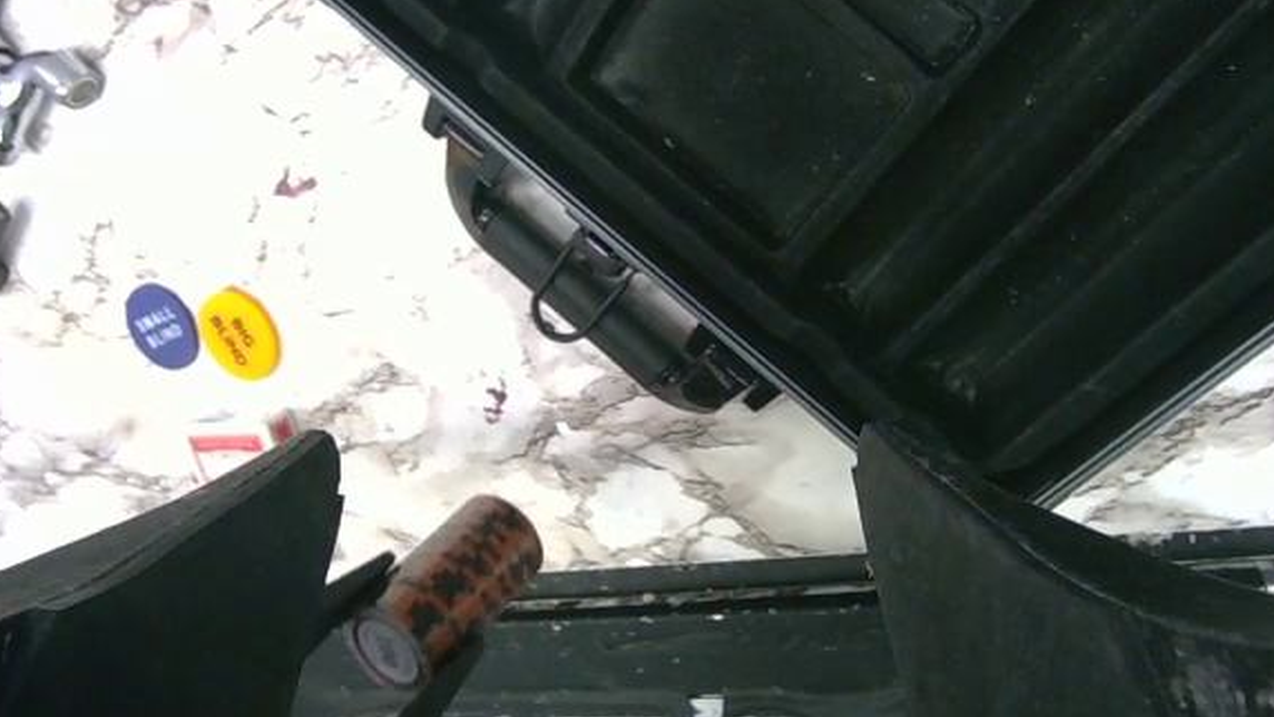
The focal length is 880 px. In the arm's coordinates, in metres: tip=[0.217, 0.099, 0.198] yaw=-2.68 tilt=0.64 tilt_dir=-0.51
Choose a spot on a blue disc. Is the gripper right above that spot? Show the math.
Blue disc: pixel (159, 317)
Spot straight below the gripper: (806, 236)
Gap right in the picture ≈ -0.342 m
Gap up in the picture ≈ -0.074 m
Picture right, in the arm's axes = (cos(yaw), sin(yaw)) = (cos(-2.68), sin(-2.68)) = (-0.895, -0.445)
Picture up, in the arm's axes = (-sin(yaw), cos(yaw)) = (0.445, -0.895)
Move = gap right * picture right + gap up * picture up = -0.342 * (-0.895, -0.445) + (-0.074) * (0.445, -0.895) = (0.273, 0.218) m
Goal = tip + move = (0.217, 0.099) + (0.273, 0.218) = (0.490, 0.317) m
Length of the move = sqrt(0.273^2 + 0.218^2) = 0.349 m
Lined up (within 0.02 m)? 0.349 >= 0.02, so no
